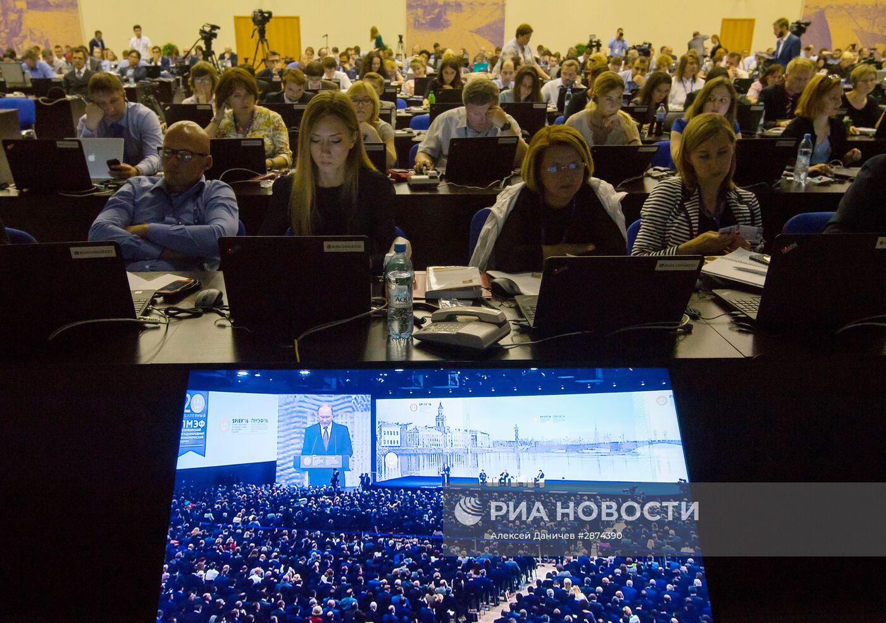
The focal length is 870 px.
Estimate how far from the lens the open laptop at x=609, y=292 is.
Its depth is about 1.79m.
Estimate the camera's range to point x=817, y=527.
The camera is 1.94m from point x=817, y=527.
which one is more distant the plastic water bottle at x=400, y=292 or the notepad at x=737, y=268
The notepad, I'd say.
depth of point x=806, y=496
It's roughly 1.95m from the lens.
